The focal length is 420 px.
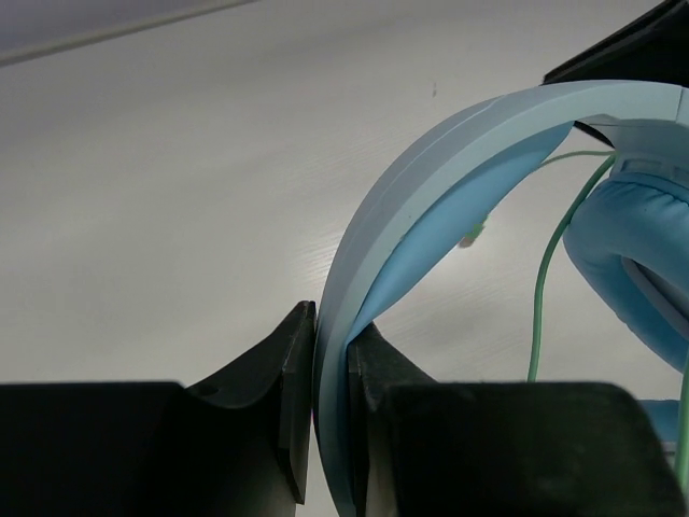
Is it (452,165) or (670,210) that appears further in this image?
(670,210)

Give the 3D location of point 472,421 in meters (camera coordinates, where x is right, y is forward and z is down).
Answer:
(0.009, 0.031, 0.012)

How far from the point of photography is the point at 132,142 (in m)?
0.45

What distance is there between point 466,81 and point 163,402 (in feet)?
1.78

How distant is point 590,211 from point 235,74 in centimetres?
43.8

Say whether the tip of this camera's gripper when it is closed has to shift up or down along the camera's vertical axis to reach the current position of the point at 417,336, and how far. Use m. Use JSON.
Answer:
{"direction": "down", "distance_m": 0.056}

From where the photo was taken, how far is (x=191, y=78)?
478 mm

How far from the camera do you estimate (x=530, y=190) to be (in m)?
0.47

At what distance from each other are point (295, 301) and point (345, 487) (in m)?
0.31

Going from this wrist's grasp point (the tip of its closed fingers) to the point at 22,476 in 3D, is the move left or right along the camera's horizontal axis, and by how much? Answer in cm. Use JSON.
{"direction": "left", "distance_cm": 1.7}

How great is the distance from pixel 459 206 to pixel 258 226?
0.35 meters

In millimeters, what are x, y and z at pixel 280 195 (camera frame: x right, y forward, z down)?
(-71, 449, -73)

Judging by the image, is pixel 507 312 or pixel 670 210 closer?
pixel 670 210

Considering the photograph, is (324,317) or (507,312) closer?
(324,317)

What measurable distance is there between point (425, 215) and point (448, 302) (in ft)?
1.11

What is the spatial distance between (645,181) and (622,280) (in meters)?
0.04

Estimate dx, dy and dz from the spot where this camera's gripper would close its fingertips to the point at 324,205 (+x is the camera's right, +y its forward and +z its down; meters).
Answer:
(-0.019, 0.299, -0.079)

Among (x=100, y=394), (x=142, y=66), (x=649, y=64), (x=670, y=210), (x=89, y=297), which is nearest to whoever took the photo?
(x=100, y=394)

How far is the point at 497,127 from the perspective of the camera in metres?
0.10

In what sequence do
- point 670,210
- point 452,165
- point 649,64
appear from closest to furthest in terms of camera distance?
point 452,165, point 670,210, point 649,64

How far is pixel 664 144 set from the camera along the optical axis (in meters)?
0.13

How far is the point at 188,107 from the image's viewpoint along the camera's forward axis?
46.8cm

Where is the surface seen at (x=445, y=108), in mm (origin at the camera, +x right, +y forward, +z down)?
(114, 490, -182)

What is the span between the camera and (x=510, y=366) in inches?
16.51

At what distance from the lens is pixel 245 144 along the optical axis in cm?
46.1

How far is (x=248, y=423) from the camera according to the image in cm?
5.3

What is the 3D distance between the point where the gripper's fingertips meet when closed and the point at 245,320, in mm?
282
